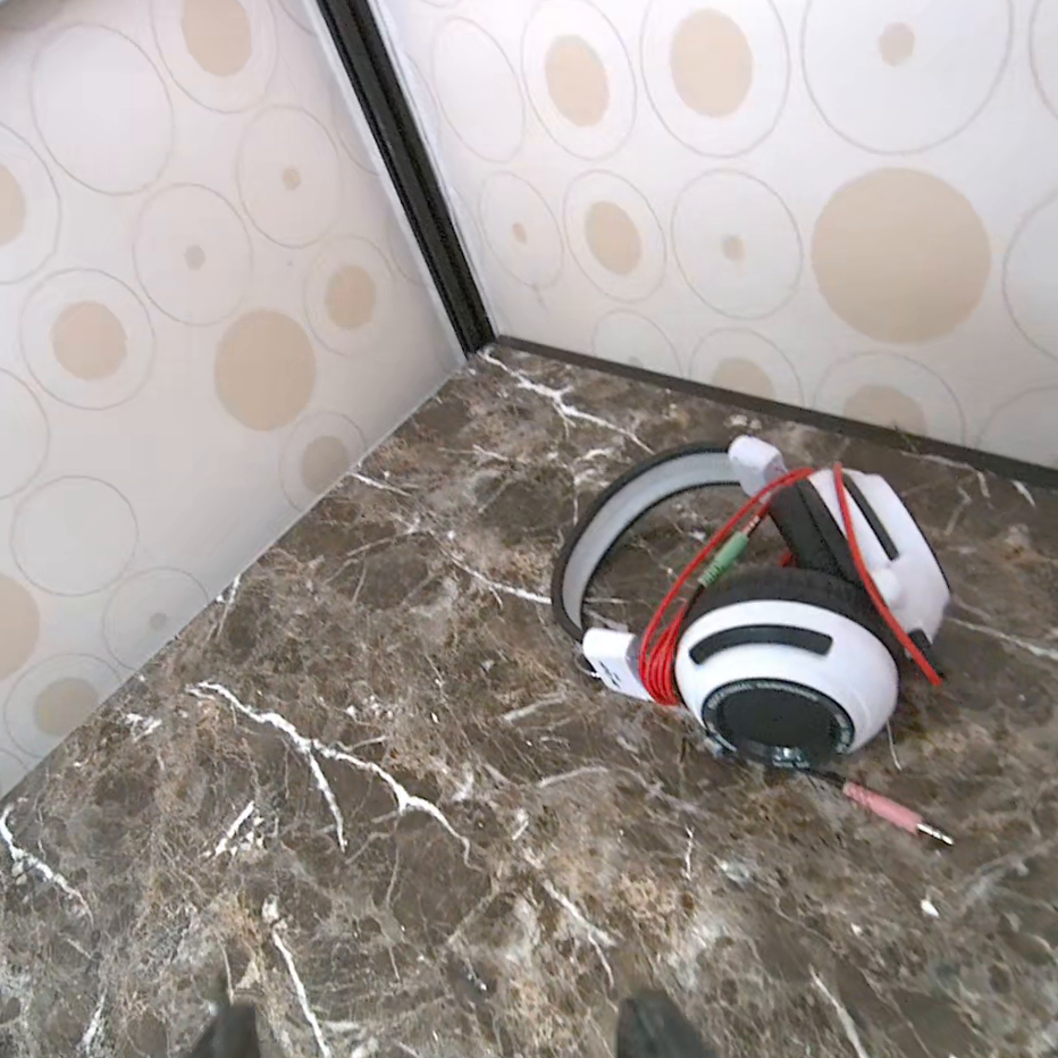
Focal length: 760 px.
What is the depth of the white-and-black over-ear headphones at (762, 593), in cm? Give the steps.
Physical size: about 13.4 cm
Edge pixels: (698, 718), (827, 468)
Apparent size = sqrt((827 - 698)^2 + (718 - 468)^2) = 281 px
Distance from the camera = focal length * physical size / apparent size = 760 * 13.4 / 281 = 36.2 cm
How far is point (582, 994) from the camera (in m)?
0.369
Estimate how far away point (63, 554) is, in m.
0.674
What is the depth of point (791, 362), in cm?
56.6
